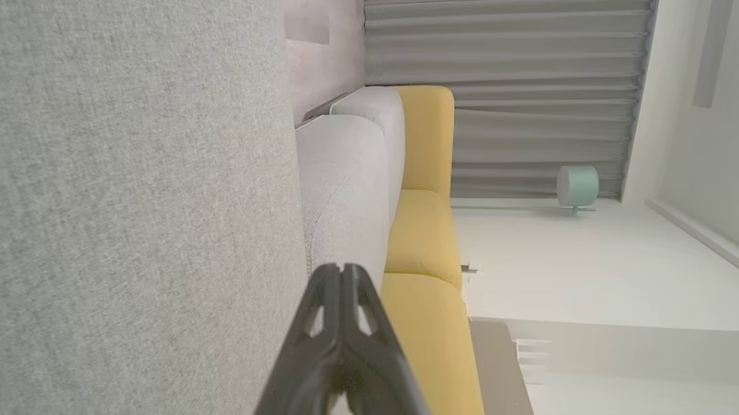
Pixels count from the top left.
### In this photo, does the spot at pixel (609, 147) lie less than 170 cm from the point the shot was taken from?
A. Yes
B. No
B.

